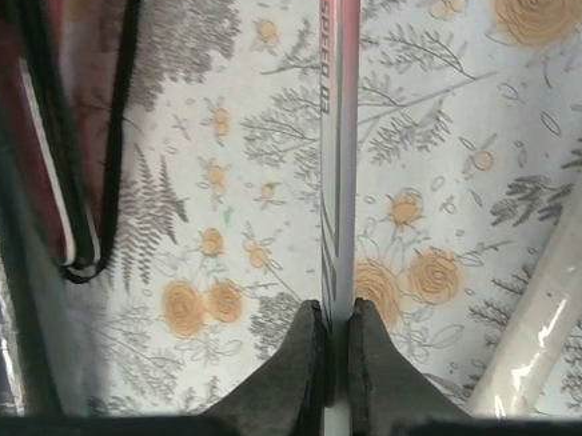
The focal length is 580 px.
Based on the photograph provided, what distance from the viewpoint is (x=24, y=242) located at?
0.380 metres

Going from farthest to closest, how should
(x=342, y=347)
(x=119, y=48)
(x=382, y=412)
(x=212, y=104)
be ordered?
(x=119, y=48), (x=212, y=104), (x=342, y=347), (x=382, y=412)

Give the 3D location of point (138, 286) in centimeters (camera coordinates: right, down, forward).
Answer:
(-11.0, 5.0, 42.9)

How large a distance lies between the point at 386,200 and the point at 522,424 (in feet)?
0.901

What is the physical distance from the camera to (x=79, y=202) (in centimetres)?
38.5

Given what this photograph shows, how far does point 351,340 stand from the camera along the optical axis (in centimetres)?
11.3

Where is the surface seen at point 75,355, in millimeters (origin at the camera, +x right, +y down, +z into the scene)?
(-152, 98, 420)

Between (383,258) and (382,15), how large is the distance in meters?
0.126

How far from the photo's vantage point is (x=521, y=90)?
0.258m

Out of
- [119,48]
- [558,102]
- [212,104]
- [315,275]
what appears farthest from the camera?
[119,48]

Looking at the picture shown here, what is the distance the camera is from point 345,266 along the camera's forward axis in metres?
0.119

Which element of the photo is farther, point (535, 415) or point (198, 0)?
point (198, 0)

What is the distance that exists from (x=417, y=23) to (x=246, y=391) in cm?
24.3

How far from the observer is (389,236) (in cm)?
30.5

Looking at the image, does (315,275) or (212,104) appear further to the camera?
(212,104)

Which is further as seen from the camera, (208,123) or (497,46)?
(208,123)

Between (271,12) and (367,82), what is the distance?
0.250 feet

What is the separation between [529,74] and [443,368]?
0.496ft

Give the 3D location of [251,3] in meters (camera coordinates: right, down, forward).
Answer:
(-0.022, -0.125, 0.345)

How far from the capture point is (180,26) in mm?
380

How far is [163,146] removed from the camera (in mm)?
399

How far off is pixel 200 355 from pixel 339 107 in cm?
32.0

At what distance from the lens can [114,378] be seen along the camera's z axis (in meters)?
0.456
